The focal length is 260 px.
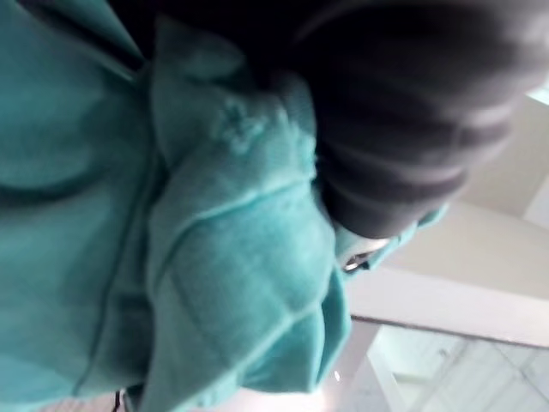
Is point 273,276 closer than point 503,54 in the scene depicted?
Yes

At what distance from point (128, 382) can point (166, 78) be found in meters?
0.08

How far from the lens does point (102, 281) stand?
6.3 centimetres

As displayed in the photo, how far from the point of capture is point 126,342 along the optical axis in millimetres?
79

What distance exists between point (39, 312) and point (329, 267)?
0.08 m

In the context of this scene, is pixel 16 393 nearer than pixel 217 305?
No

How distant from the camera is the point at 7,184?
52 millimetres

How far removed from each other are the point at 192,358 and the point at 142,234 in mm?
30

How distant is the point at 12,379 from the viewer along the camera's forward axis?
2.88 inches

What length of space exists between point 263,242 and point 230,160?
19mm

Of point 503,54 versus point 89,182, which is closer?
point 89,182

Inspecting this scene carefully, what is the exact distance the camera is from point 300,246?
0.06 metres

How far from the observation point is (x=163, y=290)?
55 mm

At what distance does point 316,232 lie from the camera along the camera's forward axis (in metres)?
0.07

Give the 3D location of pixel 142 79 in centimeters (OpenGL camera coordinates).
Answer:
(-3.3, 3.2, -6.0)

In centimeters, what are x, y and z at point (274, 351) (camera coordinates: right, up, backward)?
(-0.2, -3.4, -6.5)

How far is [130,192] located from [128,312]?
0.122 feet

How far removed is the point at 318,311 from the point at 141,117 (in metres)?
0.06

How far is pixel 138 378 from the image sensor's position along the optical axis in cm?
7.3

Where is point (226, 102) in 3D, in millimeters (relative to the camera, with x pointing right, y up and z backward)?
(-12, 24, -54)

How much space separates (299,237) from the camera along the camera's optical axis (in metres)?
0.06
